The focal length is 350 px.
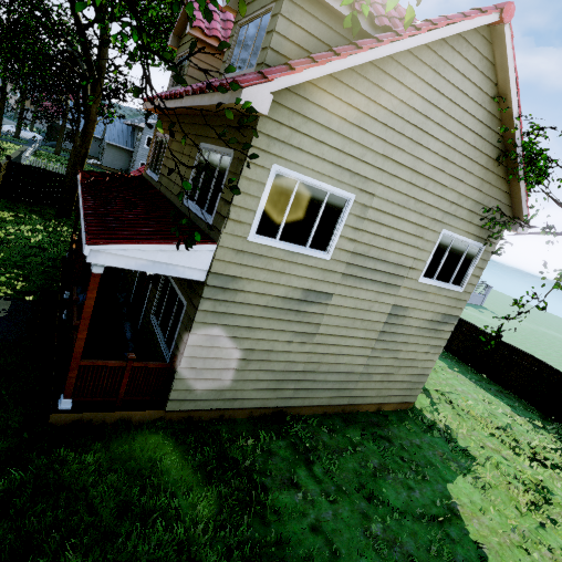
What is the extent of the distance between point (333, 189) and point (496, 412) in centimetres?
1195

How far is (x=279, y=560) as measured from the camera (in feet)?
17.8

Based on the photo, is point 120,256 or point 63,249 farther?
point 63,249

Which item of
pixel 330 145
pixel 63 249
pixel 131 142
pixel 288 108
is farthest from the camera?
pixel 131 142

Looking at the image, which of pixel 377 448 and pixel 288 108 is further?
pixel 377 448

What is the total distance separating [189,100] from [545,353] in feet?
104

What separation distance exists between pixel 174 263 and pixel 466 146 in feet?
22.5

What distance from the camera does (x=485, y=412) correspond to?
44.7 ft

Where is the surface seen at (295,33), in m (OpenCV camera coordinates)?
(0.23, -4.09, 5.74)

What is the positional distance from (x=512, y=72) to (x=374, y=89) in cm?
336

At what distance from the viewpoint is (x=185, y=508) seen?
220 inches

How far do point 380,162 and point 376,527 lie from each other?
6822 mm

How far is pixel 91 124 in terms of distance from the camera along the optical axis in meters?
16.0

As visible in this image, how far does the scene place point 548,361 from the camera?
2605cm

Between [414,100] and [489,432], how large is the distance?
10649mm

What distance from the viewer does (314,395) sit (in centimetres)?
901

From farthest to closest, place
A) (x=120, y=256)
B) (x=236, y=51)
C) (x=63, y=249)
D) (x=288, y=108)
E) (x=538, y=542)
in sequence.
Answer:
(x=63, y=249), (x=538, y=542), (x=236, y=51), (x=288, y=108), (x=120, y=256)

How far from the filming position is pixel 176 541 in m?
5.03

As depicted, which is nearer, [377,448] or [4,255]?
[377,448]

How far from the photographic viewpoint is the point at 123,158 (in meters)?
41.6

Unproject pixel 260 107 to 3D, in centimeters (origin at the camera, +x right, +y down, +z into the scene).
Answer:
(-32, -260, 521)

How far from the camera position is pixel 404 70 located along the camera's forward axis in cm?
652

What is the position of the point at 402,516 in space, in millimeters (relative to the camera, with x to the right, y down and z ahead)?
(2312, 4543, 7269)
